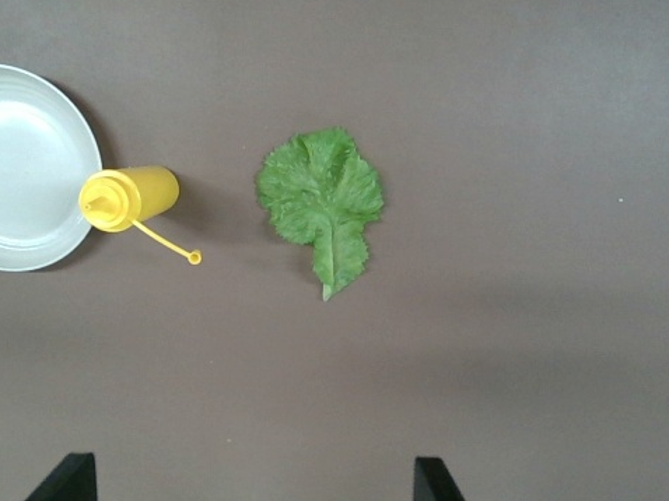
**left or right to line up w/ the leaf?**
right

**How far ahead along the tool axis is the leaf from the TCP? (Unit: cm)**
37.5

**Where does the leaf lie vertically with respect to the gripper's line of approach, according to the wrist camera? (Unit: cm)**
9.7 up

